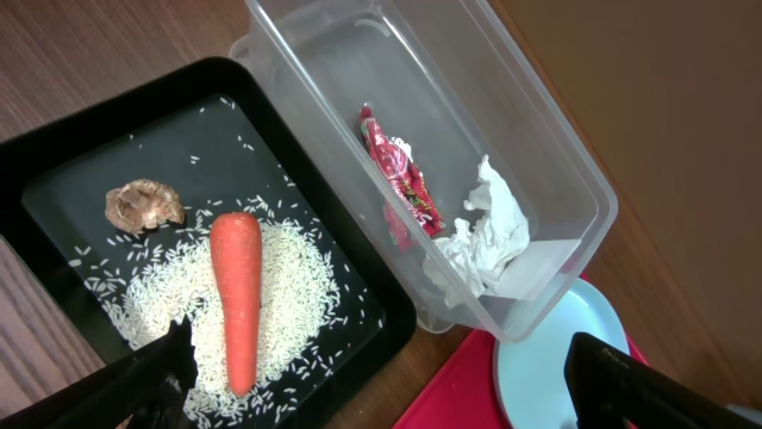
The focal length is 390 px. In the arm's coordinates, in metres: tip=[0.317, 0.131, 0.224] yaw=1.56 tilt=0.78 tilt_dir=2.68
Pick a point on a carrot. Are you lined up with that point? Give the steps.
Carrot: at (236, 232)
Going straight down, the gripper lands at: (263, 318)
Offset right in the image ≈ -0.028 m
Offset up in the image ≈ 0.061 m
Image right, in the arm's axes = (cos(yaw), sin(yaw)) = (cos(1.56), sin(1.56)) = (0.011, 1.000)
Image up, in the arm's axes = (-sin(yaw), cos(yaw)) = (-1.000, 0.011)
Move = offset right × image right + offset up × image up = -0.028 × (0.011, 1.000) + 0.061 × (-1.000, 0.011) = (-0.061, -0.027) m
Goal = tip + move = (0.317, 0.131) + (-0.061, -0.027) = (0.256, 0.104) m
Length of the move = √((-0.061)² + (-0.027)²) = 0.067 m
Lined up (within 0.02 m)? 0.067 ≥ 0.02, so no
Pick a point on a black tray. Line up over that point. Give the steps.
Black tray: at (127, 141)
Going straight down, the gripper lands at: (263, 318)
Offset right in the image ≈ -0.110 m
Offset up in the image ≈ 0.131 m
Image right, in the arm's axes = (cos(yaw), sin(yaw)) = (cos(1.56), sin(1.56)) = (0.011, 1.000)
Image up, in the arm's axes = (-sin(yaw), cos(yaw)) = (-1.000, 0.011)
Move = offset right × image right + offset up × image up = -0.110 × (0.011, 1.000) + 0.131 × (-1.000, 0.011) = (-0.132, -0.109) m
Goal = tip + move = (0.317, 0.131) + (-0.132, -0.109) = (0.185, 0.022) m
Length of the move = √((-0.132)² + (-0.109)²) = 0.171 m
Lined up before moving (within 0.02 m)? 0.171 ≥ 0.02, so no
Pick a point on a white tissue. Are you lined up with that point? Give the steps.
White tissue: at (480, 249)
Going straight down, the gripper lands at: (263, 318)
Offset right in the image ≈ 0.169 m
Offset up in the image ≈ 0.059 m
Image right, in the arm's axes = (cos(yaw), sin(yaw)) = (cos(1.56), sin(1.56)) = (0.011, 1.000)
Image up, in the arm's axes = (-sin(yaw), cos(yaw)) = (-1.000, 0.011)
Move = offset right × image right + offset up × image up = 0.169 × (0.011, 1.000) + 0.059 × (-1.000, 0.011) = (-0.057, 0.170) m
Goal = tip + move = (0.317, 0.131) + (-0.057, 0.170) = (0.260, 0.301) m
Length of the move = √((-0.057)² + 0.170²) = 0.179 m
Lined up (within 0.02 m)? 0.179 ≥ 0.02, so no
